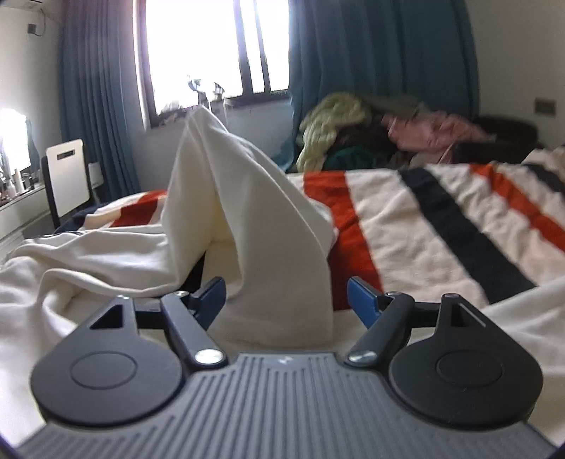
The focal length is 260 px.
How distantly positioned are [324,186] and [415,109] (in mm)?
1082

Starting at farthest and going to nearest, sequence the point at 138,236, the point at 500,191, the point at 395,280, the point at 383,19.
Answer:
1. the point at 383,19
2. the point at 500,191
3. the point at 138,236
4. the point at 395,280

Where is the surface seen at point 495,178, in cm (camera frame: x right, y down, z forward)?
(47.1, -9.4, 45.7)

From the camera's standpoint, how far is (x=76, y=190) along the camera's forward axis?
112.8 cm

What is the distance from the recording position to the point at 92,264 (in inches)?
11.58

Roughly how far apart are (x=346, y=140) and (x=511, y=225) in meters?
0.979

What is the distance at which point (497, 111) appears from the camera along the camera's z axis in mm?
1253

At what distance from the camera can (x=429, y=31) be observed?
125.4 cm

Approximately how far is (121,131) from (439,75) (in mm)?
2260

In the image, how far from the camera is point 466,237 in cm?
32.4

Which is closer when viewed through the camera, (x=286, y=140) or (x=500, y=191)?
(x=500, y=191)

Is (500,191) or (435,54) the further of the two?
(435,54)

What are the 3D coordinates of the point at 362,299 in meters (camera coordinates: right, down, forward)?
(0.034, 0.036, 0.111)

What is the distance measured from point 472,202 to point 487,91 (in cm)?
163.1

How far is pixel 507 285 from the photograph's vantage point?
21.7cm

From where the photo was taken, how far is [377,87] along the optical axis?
1.442 m

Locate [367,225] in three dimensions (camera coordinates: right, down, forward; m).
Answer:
(0.122, 0.008, 0.392)

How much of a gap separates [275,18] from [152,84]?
102.7 centimetres

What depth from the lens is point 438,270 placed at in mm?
272

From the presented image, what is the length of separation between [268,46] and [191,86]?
0.699 metres

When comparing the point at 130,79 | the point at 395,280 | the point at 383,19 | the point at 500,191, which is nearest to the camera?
the point at 395,280

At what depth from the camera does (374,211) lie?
430 mm

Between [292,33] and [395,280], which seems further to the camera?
[292,33]
